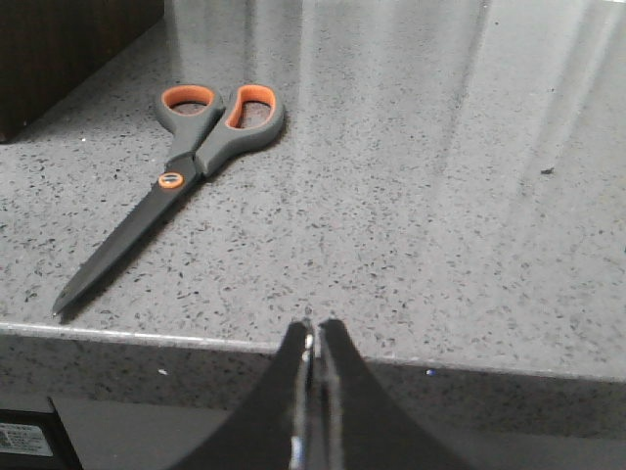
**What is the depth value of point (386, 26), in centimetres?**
48.4 cm from the camera.

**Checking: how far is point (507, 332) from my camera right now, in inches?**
Maybe 7.0 in.

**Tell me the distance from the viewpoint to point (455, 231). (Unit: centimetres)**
That's 22.3 cm.

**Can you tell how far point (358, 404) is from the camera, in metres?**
Its depth is about 0.077 m.

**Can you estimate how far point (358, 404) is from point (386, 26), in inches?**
approx 18.5 in

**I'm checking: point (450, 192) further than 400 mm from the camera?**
No

